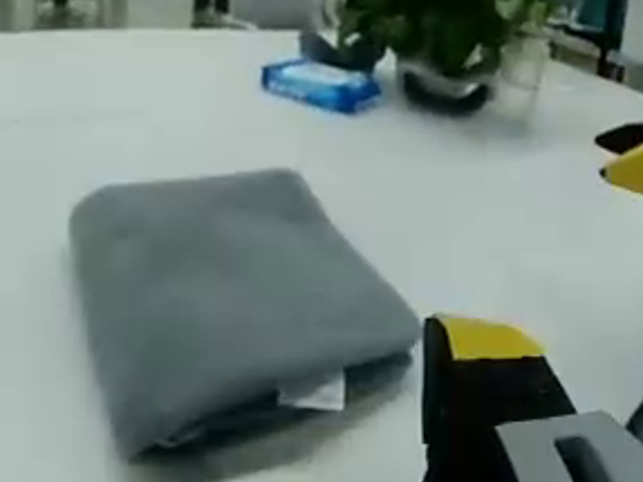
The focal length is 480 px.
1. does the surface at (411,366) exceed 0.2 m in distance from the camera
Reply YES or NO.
YES.
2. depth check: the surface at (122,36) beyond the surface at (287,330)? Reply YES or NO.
YES.
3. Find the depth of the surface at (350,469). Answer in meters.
That's 0.212 m.
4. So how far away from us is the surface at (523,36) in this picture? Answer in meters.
Roughly 0.663 m.
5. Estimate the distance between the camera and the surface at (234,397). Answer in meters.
0.197 m, roughly.
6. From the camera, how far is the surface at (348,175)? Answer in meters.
The surface at (348,175) sits about 0.486 m away.
